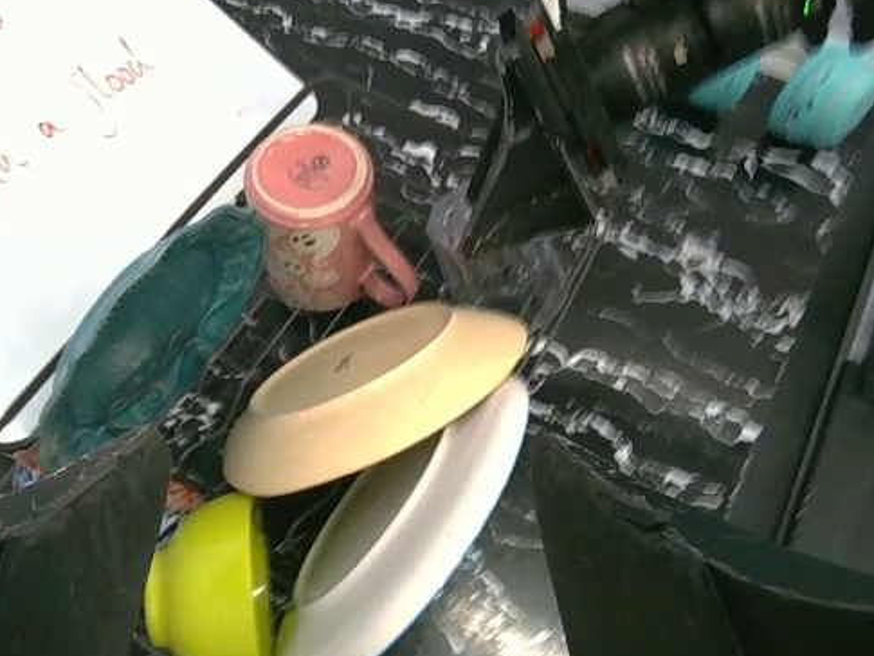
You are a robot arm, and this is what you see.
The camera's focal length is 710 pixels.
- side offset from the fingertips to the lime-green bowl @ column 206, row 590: left 7.6 cm
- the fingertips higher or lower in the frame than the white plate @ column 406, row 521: higher
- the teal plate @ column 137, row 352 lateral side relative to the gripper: left
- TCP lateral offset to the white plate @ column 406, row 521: right 2.2 cm
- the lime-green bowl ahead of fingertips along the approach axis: 5.7 cm
